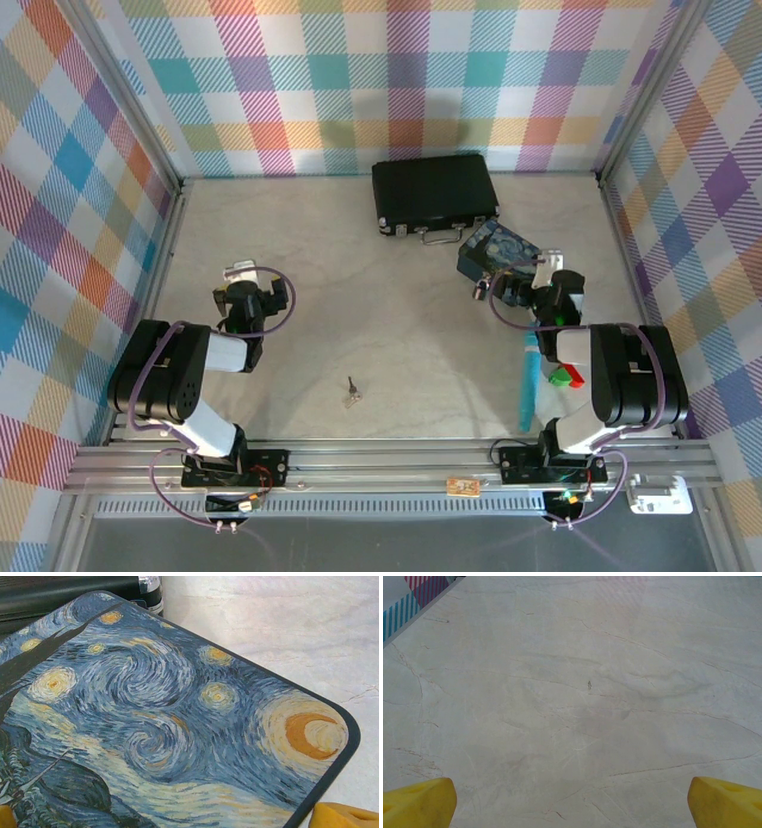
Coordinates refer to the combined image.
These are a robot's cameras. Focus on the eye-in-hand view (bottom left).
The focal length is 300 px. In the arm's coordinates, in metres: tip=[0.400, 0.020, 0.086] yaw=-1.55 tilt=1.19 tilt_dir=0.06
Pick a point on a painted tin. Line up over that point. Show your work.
Painted tin: at (144, 732)
Going straight down, the gripper lands at: (161, 821)
Error right in the picture ~ -0.006 m
Error up in the picture ~ 0.033 m
Picture right, in the arm's axes = (cos(yaw), sin(yaw)) = (cos(-1.55), sin(-1.55)) = (0.021, -1.000)
Picture up, in the arm's axes = (-sin(yaw), cos(yaw)) = (1.000, 0.021)
Move = error right * picture right + error up * picture up = -0.006 * (0.021, -1.000) + 0.033 * (1.000, 0.021) = (0.033, 0.007) m
Target = tip + move = (0.400, 0.020) + (0.033, 0.007) = (0.433, 0.027) m
Length of the move = sqrt(0.033**2 + 0.007**2) = 0.034 m
Already lined up (within 0.02 m)? 0.034 >= 0.02, so no
